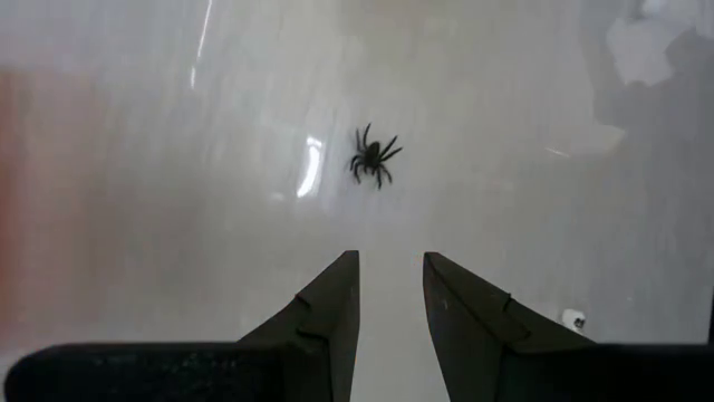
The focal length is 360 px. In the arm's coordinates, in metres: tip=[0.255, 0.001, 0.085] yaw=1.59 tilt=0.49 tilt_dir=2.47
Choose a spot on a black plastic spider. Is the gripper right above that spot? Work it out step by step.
Black plastic spider: at (370, 160)
Going straight down, the gripper lands at: (324, 244)
Error right in the image ≈ 0.026 m
Error up in the image ≈ 0.047 m
Image right, in the arm's axes = (cos(yaw), sin(yaw)) = (cos(1.59), sin(1.59)) = (-0.019, 1.000)
Image up, in the arm's axes = (-sin(yaw), cos(yaw)) = (-1.000, -0.019)
Move = error right × image right + error up × image up = 0.026 × (-0.019, 1.000) + 0.047 × (-1.000, -0.019) = (-0.047, 0.025) m
Goal = tip + move = (0.255, 0.001) + (-0.047, 0.025) = (0.208, 0.026) m
Distance to move = √((-0.047)² + 0.025²) = 0.053 m
Lined up (within 0.02 m)? 0.053 ≥ 0.02, so no
